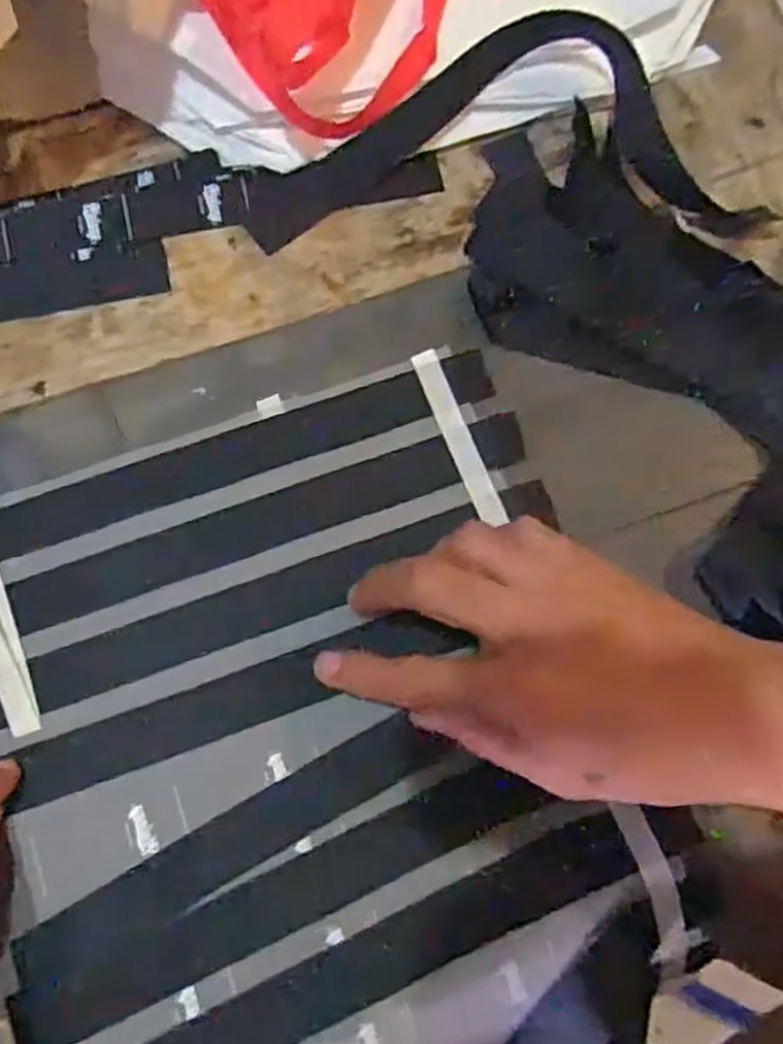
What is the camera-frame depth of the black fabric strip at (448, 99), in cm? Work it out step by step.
Edge pixels: (246, 229), (764, 209)
True size parallel to the image plane: about 26.6 cm
Size in the image = sqrt((764 - 246)^2 + (229 - 209)^2) = 518 px
Focal length: about 790 px
Distance = focal length * true size / size in the image = 790 * 26.6 / 518 = 40.6 cm
